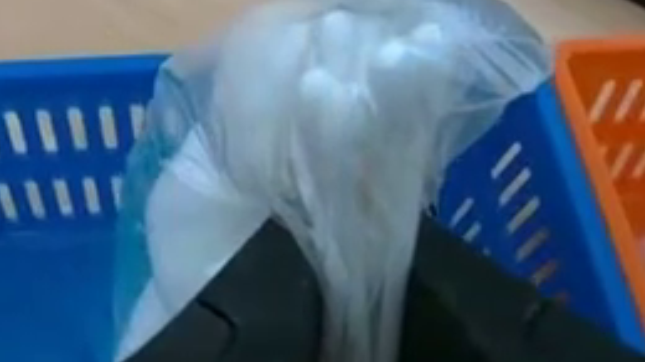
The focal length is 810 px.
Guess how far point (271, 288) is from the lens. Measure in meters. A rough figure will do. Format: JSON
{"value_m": 0.08}
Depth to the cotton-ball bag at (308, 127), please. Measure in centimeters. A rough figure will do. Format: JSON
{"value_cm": 10}
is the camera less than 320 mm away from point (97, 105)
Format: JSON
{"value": true}
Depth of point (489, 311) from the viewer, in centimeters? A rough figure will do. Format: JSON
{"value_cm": 8}
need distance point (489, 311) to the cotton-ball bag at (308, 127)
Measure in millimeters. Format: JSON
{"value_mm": 35}
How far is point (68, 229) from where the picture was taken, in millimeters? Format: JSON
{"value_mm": 202}
